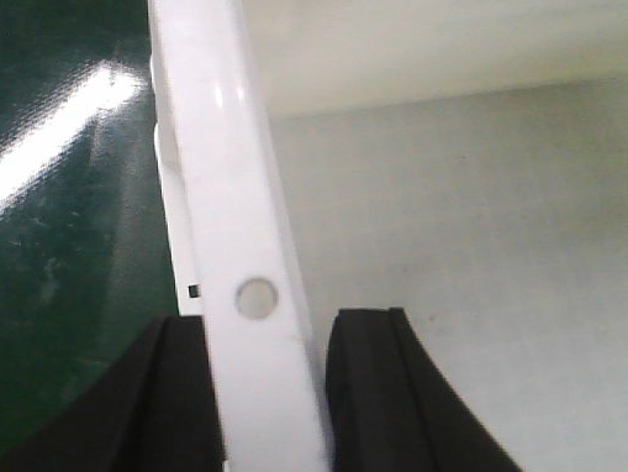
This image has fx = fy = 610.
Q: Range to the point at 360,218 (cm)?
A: I'd estimate 33.4 cm.
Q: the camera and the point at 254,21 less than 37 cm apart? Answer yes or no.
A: Yes
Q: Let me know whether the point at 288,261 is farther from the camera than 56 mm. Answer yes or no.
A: Yes
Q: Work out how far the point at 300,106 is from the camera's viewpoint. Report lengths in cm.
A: It's roughly 32.2 cm from the lens.
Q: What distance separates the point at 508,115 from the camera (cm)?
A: About 36.6 cm.
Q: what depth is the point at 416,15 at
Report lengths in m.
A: I'd estimate 0.244 m.
